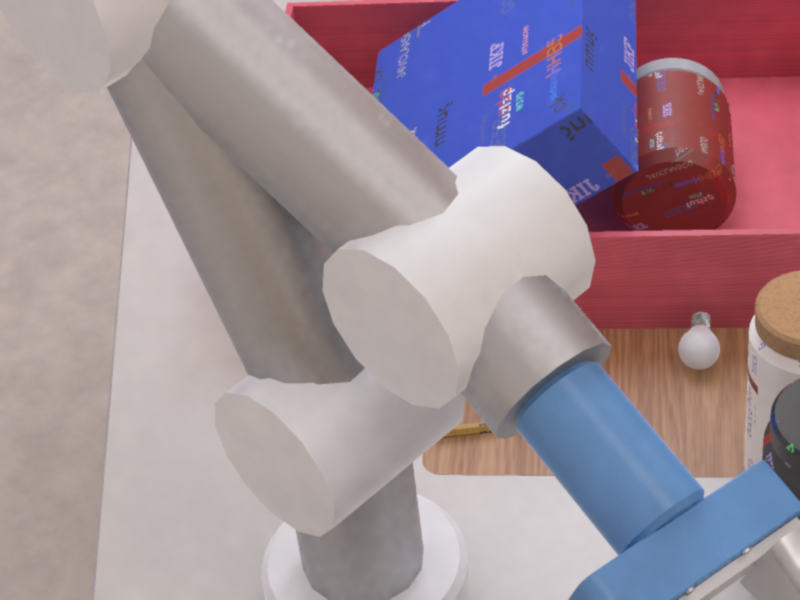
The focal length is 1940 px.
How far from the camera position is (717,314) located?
3.883 feet

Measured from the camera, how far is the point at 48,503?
2.287 meters

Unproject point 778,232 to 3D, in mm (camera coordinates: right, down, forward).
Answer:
(222, -40, 1138)

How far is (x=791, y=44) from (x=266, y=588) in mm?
576

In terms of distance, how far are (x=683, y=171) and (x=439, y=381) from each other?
399 mm

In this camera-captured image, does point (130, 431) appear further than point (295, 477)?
Yes

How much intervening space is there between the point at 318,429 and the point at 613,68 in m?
0.388

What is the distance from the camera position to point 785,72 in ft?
4.486

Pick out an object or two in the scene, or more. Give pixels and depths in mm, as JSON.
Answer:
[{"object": "jar", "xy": [679, 151], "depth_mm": 1197}]

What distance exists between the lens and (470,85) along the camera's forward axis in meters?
1.230

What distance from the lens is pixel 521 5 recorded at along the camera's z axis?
1.253 m

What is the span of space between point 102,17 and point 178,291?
461 millimetres

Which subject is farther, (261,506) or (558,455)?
(261,506)

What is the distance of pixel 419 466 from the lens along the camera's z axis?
112.8 centimetres

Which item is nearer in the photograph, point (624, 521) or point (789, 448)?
point (624, 521)

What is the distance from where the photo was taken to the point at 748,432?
3.485ft

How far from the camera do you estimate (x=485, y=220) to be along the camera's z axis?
0.851 m

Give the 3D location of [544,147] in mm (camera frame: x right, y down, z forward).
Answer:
(85, -90, 1140)
